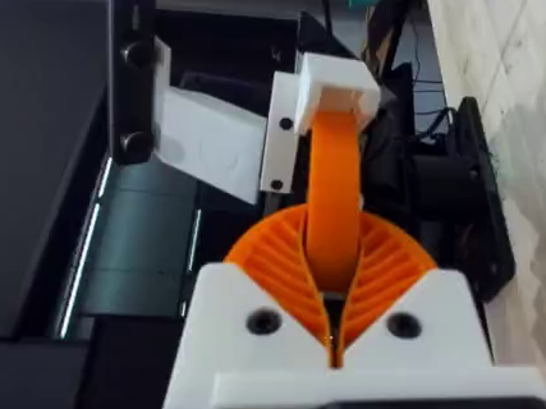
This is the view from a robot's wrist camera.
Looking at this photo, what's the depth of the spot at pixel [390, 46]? About 149.0 cm from the camera.
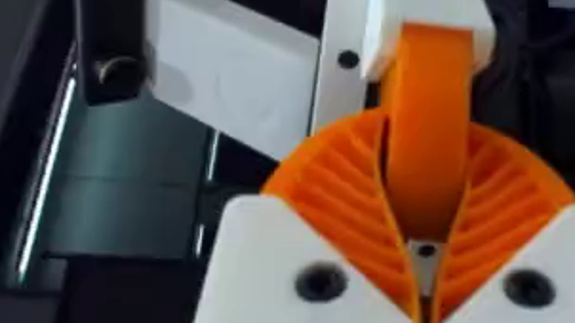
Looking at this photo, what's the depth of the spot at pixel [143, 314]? About 207.1 cm from the camera.
